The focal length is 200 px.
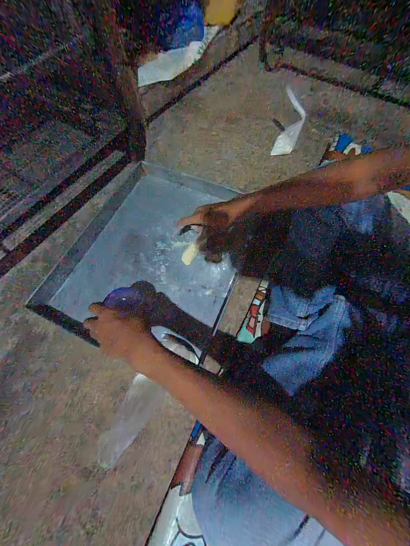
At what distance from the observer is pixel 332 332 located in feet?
1.235

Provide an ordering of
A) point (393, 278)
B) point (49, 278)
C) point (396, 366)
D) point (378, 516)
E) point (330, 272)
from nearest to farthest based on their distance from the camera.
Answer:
point (378, 516) < point (396, 366) < point (393, 278) < point (330, 272) < point (49, 278)

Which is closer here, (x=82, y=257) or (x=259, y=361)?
(x=259, y=361)

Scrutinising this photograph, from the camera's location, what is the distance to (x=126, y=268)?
0.533 m

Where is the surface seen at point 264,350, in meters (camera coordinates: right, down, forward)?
(0.124, 0.161, 0.411)

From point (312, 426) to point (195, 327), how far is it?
0.892 ft

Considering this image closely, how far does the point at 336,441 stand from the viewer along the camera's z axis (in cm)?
26.7

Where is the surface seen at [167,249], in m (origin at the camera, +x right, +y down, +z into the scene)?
(-0.105, -0.064, 0.548)

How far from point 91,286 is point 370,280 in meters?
0.622

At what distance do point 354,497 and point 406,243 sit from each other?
36.6 centimetres

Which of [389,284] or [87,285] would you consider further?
[87,285]

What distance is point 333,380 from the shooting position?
33.3 cm

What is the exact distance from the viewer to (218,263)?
0.524 meters

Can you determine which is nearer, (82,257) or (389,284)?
(389,284)

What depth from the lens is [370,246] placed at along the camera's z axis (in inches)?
14.59

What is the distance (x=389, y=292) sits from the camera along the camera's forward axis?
351mm

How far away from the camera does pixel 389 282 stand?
0.354 meters

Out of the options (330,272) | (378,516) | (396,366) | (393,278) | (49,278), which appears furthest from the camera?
(49,278)

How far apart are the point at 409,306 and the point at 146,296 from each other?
0.515 meters

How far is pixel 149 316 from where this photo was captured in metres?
0.474

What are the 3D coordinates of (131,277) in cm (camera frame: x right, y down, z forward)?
(-19.5, 1.2, 52.5)

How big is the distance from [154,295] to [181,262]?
0.367ft

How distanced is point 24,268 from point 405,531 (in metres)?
0.725
